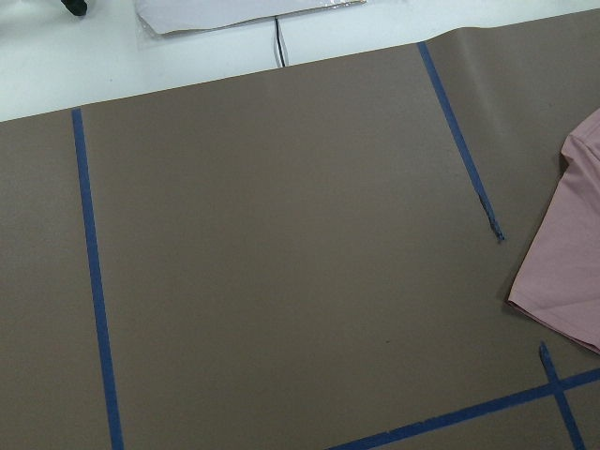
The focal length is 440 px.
Input: Which is the more faraway one, the surface at <105, 52> or the surface at <422, 239>?
1) the surface at <422, 239>
2) the surface at <105, 52>
Output: 2)
Input: How far does the surface at <443, 166> lie from the point of view of this shot?
1) 238 millimeters
2) 1825 millimeters
3) 469 millimeters
4) 925 millimeters
Output: 3)
Input: Less than 200 millimeters between the lens and the surface at <294, 317>?
1) No
2) Yes
Output: 1)
Input: From the surface at <443, 166>, how far is the surface at <544, 247>?
1) 131 millimeters
2) 283 millimeters
Output: 1)
Input: Distance from camera to the surface at <507, 65>: does it exceed 300 millimeters?
1) No
2) Yes
Output: 2)
Input: The surface at <544, 247> is how far from the camera?
1) 933 millimeters
2) 447 millimeters
Output: 2)
